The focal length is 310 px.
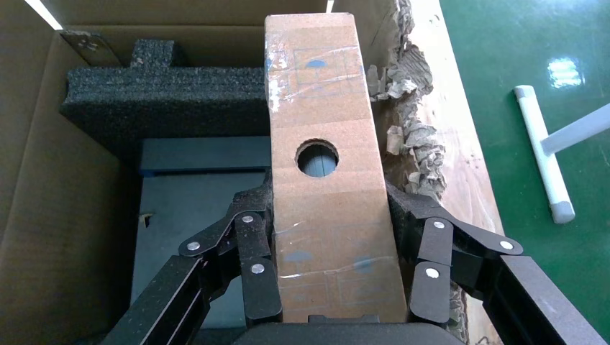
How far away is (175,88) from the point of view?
0.312 m

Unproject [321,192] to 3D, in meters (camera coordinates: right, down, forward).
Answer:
(0.006, 0.007, 0.135)

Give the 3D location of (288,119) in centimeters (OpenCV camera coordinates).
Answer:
(-0.8, -2.6, 14.6)

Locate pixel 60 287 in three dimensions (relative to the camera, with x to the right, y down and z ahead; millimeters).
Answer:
(-244, 110, 307)

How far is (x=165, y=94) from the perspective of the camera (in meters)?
0.309

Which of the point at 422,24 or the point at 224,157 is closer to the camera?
the point at 224,157

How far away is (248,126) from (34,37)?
0.690ft

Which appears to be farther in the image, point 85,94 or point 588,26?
point 588,26

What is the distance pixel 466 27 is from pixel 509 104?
1.164 ft

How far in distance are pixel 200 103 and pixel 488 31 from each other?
53.66 inches

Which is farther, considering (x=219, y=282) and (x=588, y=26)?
(x=588, y=26)

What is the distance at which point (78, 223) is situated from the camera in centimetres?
33.8

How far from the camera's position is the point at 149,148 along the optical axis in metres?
0.369

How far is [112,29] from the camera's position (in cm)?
32.6

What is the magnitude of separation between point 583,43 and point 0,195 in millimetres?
1847

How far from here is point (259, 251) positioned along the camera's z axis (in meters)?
0.099

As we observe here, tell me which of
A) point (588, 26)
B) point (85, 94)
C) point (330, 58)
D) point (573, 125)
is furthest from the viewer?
point (588, 26)

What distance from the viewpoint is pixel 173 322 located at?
0.084 metres

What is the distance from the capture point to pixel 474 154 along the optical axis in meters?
1.032

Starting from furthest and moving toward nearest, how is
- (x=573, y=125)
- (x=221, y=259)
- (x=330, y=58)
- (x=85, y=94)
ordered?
(x=573, y=125), (x=85, y=94), (x=330, y=58), (x=221, y=259)

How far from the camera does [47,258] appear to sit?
29.3 cm

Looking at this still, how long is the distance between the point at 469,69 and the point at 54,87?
1.287 meters

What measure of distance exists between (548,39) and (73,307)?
172.3 cm
